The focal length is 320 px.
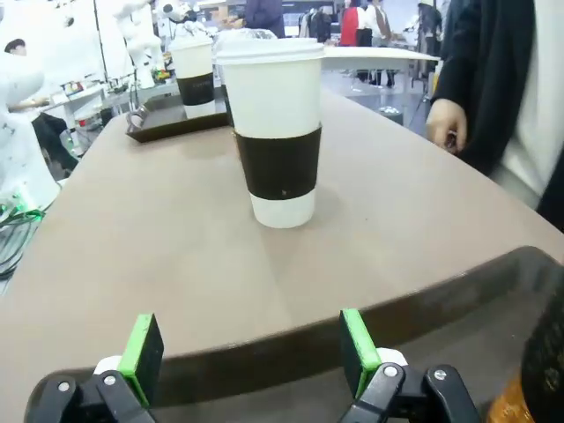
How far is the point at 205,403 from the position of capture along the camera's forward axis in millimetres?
159

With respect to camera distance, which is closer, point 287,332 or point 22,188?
point 287,332

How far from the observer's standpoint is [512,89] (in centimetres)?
35.0

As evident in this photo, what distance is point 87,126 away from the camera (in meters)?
2.542

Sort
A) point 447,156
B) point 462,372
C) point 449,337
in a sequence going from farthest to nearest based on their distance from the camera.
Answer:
point 447,156, point 449,337, point 462,372

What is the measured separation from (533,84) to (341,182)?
31.3 cm

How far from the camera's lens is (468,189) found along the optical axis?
0.335 metres

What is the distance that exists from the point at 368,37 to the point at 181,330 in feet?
18.221

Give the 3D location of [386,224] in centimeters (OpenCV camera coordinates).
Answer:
(9.9, 0.4, 29.3)

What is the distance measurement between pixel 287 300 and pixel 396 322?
0.264 feet

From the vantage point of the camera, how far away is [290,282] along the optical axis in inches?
9.51

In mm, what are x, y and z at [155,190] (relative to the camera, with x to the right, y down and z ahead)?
(-163, -37, 388)

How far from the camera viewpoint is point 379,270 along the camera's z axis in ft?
0.795

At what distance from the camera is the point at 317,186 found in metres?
0.362

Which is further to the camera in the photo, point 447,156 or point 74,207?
point 447,156

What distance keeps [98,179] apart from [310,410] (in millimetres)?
452

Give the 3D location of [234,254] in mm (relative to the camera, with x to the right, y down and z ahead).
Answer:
(-41, 30, 274)

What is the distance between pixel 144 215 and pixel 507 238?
38.4 centimetres

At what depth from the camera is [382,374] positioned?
8.5 centimetres

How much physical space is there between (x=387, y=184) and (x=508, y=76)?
10.43 inches

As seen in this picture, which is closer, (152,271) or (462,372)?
(462,372)

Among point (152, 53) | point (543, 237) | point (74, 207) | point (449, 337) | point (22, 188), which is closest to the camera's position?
point (449, 337)

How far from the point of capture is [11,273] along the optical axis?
0.468 meters
